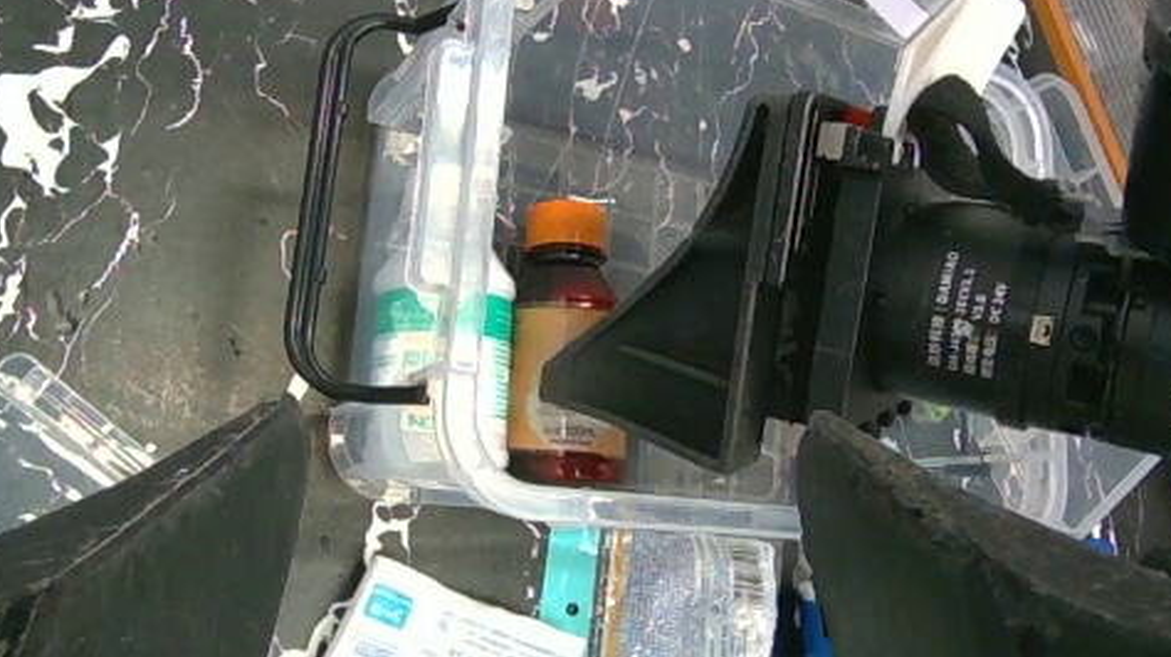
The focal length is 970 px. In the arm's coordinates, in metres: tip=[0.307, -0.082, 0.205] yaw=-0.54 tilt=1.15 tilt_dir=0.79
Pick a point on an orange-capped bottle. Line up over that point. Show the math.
Orange-capped bottle: at (562, 290)
Where the gripper would land: (270, 478)
Error right in the picture: about 0.084 m
Error up in the picture: about 0.064 m
Picture right, in the arm's axes = (cos(yaw), sin(yaw)) = (cos(-0.54), sin(-0.54)) = (0.858, -0.514)
Picture up, in the arm's axes = (-sin(yaw), cos(yaw)) = (0.514, 0.858)
Move = error right * picture right + error up * picture up = 0.084 * (0.858, -0.514) + 0.064 * (0.514, 0.858) = (0.105, 0.012) m
New position = tip + move = (0.307, -0.082) + (0.105, 0.012) = (0.412, -0.070) m
Distance to move = sqrt(0.105^2 + 0.012^2) = 0.106 m
Lined up before moving (within 0.02 m)? 0.106 >= 0.02, so no
